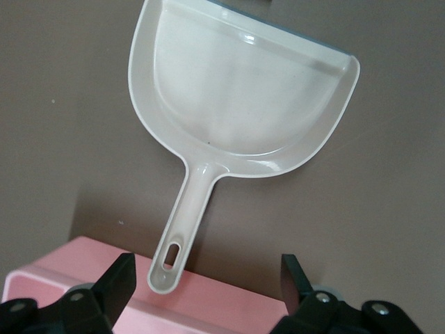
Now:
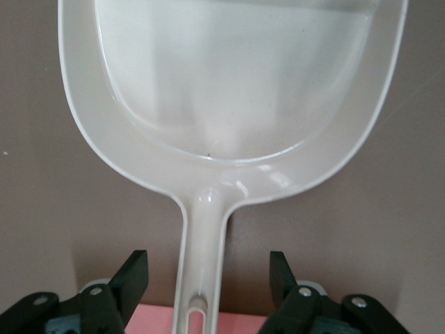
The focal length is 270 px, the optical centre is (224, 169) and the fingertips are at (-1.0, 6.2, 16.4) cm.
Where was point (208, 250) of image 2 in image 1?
[194, 204]
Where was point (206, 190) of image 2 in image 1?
[204, 163]
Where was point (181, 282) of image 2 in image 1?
[170, 223]
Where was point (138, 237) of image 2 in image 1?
[137, 194]
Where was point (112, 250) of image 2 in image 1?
[112, 199]
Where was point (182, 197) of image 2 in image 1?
[188, 161]
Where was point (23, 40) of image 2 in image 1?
[99, 25]
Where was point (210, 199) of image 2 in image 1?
[204, 171]
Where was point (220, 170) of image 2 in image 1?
[215, 154]
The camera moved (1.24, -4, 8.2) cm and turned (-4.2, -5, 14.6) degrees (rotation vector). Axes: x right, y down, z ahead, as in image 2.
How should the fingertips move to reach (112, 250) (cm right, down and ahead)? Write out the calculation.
Same point in image 1: (112, 199)
Lens distortion: small
Corrected for the turn = (112, 199) rotated by (4.2, 5, -14.6) degrees = (147, 202)
Parallax in y = 202 - 250 = -48 px
Pixels from centre = 202 - 169 = 33 px
Depth = (focal length · move down - pixels from centre · move ahead) / parallax = (270 · (-4) - 33 · 8.2) / (-48) = (-1080 - 270.6) / (-48) = -1350.6 / (-48) = 28.1 cm
Right of the camera = (x - centre x) · depth / focal length = (112 - 224) · 28.1 / 270 = -11.7 cm
Down from the camera = (y - centre y) · depth / focal length = (250 - 169) · 28.1 / 270 = 8.4 cm
Offset = (right, down, depth) - fingertips = (-11.7, 8.4, 28.1) - (-1.0, 6.2, 16.4) = (-10.7, 2.2, 11.7) cm
Would closing now pinch that exact spot? no
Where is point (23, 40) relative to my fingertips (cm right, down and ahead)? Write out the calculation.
Same point in image 1: (99, 25)
Lens distortion: small
Corrected for the turn = (99, 25) rotated by (4.2, 5, -14.6) degrees = (88, 39)
Parallax in x = 88 - 23 = 65 px
Pixels from centre = 88 - 224 = -136 px
Depth = (focal length · move right - pixels from centre · move ahead) / parallax = (270 · 1.24 - (-136) · 8.2) / 65 = (334.8 - (-1115.2)) / 65 = 1450 / 65 = 22.3 cm
Right of the camera ≈ -16.7 cm
Down from the camera ≈ -10.8 cm
Offset = (right, down, depth) - fingertips = (-16.7, -10.8, 22.3) - (-1.0, 6.2, 16.4) = (-15.7, -17.0, 5.9) cm
Would closing now pinch that exact spot? no
